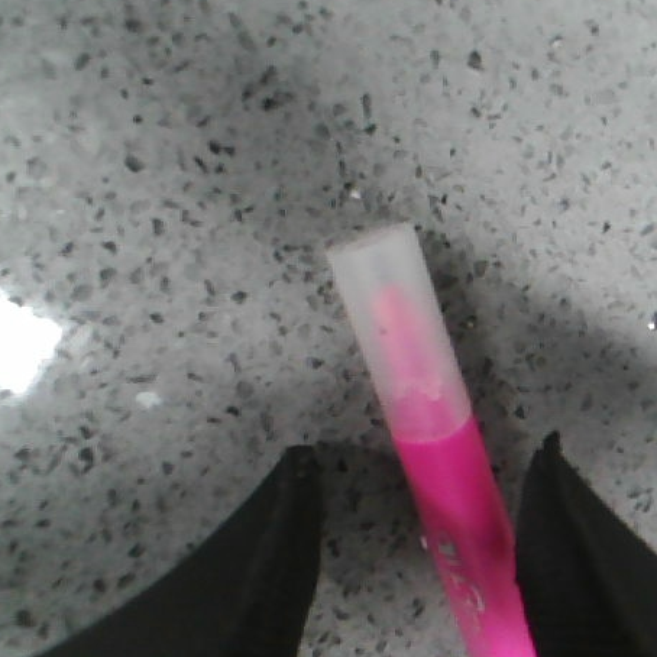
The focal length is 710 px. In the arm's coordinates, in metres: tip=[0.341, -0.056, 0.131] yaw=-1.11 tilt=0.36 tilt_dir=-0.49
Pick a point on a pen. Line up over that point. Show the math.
Pen: at (434, 478)
Where the gripper would land: (412, 481)
Gap right in the image ≈ 0.004 m
Gap up in the image ≈ 0.001 m
Image right, in the arm's axes = (cos(yaw), sin(yaw)) = (cos(-1.11), sin(-1.11)) = (0.445, -0.896)
Image up, in the arm's axes = (-sin(yaw), cos(yaw)) = (0.896, 0.445)
Move = gap right × image right + gap up × image up = 0.004 × (0.445, -0.896) + 0.001 × (0.896, 0.445) = (0.003, -0.003) m
Target = tip + move = (0.341, -0.056) + (0.003, -0.003) = (0.344, -0.059) m
Distance to move = √(0.003² + (-0.003)²) = 0.004 m
Lined up before moving (within 0.02 m)? 0.004 < 0.02, so yes
